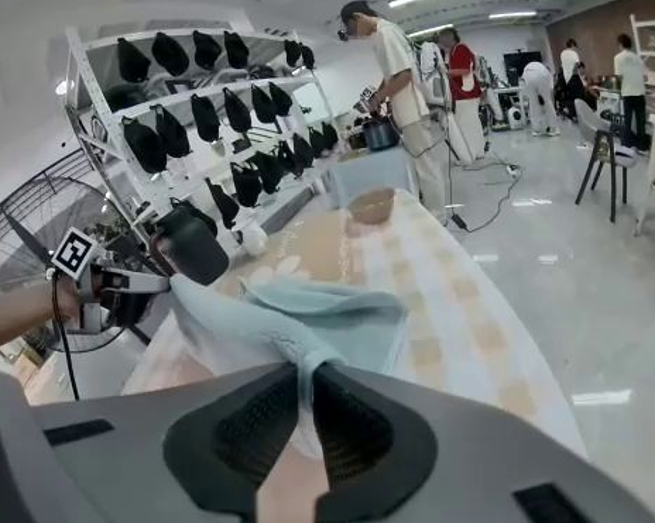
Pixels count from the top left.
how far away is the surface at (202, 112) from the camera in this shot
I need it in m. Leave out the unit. 0.817
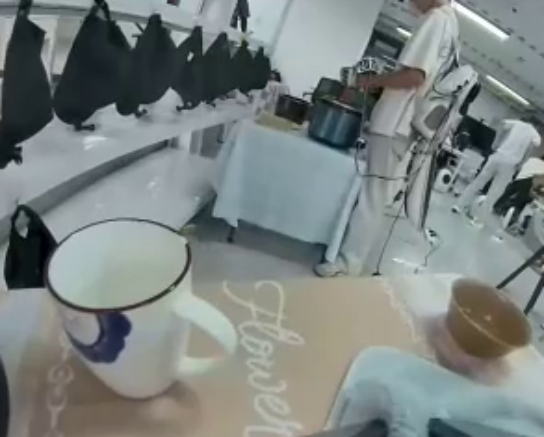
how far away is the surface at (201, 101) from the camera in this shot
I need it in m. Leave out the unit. 1.238
